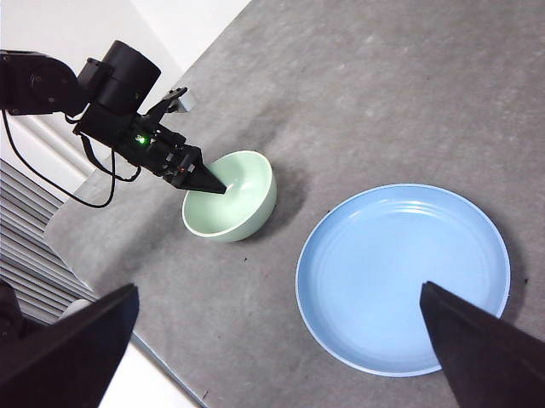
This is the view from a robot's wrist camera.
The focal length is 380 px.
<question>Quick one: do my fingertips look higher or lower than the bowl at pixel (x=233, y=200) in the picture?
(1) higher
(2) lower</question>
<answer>2</answer>
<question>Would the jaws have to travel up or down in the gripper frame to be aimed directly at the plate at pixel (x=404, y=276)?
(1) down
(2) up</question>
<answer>1</answer>
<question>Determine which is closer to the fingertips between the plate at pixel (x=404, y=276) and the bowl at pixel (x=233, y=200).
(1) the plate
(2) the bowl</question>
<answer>1</answer>
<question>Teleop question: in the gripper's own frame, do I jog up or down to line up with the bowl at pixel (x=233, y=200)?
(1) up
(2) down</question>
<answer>2</answer>
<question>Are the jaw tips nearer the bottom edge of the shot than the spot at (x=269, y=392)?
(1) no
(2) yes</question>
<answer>1</answer>
